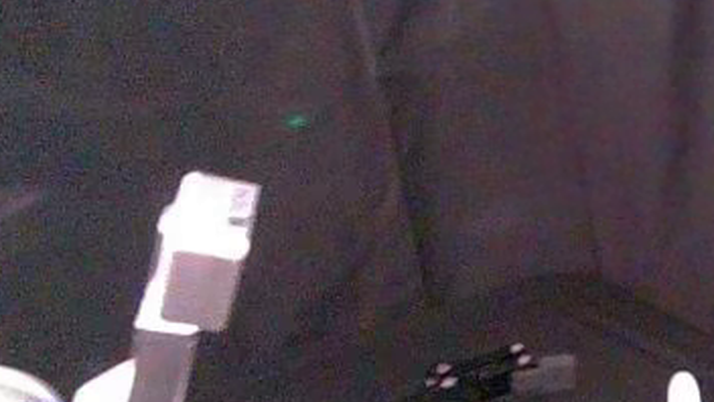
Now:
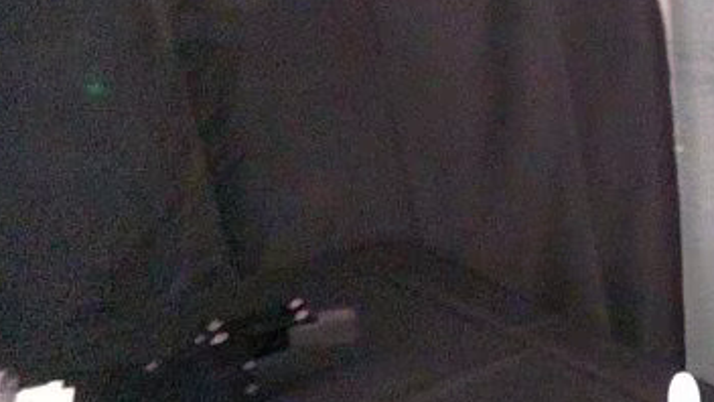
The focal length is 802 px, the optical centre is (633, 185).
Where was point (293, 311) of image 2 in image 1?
[515, 355]
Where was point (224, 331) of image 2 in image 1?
[452, 375]
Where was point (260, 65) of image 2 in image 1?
[454, 100]
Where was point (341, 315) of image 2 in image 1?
[562, 361]
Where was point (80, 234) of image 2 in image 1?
[292, 262]
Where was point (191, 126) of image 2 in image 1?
[391, 159]
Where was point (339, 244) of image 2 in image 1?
[521, 275]
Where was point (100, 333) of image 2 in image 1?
[307, 357]
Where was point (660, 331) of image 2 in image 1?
out of view
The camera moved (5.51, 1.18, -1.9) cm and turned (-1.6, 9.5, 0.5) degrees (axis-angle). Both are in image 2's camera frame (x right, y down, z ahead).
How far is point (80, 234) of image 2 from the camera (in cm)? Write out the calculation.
Match in image 1: (292, 262)
Lens distortion: too large to triangulate
Depth ≈ 72.5 cm
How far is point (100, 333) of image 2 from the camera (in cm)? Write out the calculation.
Match in image 1: (307, 357)
Lens distortion: too large to triangulate
Depth ≈ 73.0 cm
